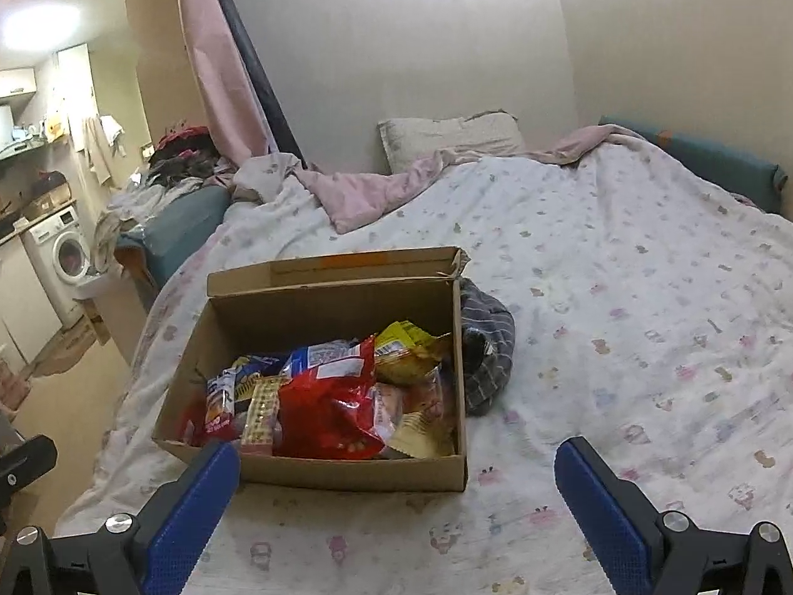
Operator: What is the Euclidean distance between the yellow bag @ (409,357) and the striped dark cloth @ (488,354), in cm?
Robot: 8.6 centimetres
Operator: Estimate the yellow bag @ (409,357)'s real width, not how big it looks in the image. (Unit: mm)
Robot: 62 millimetres
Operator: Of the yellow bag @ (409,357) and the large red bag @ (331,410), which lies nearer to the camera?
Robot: the large red bag
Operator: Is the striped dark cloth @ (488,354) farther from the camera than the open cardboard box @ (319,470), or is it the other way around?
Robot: the striped dark cloth
